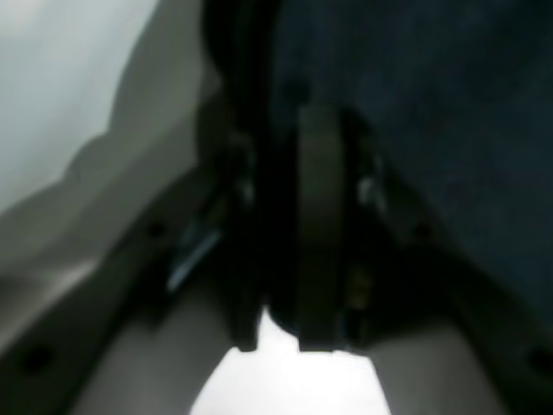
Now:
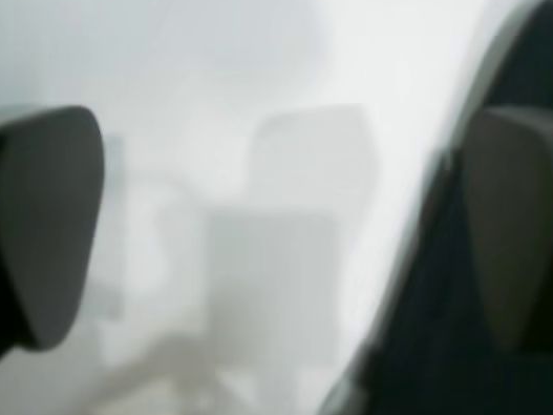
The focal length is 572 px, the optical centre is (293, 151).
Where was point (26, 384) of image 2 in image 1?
out of view
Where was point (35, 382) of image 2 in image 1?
out of view
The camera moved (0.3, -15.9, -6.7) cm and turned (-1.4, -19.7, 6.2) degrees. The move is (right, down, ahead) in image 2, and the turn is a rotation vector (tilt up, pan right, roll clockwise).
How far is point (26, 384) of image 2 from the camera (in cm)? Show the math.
Match in image 1: out of view, so can't triangulate
Estimated depth ≈ 16.0 cm
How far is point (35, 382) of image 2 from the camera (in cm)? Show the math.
Match in image 1: out of view, so can't triangulate
Estimated depth ≈ 16.1 cm
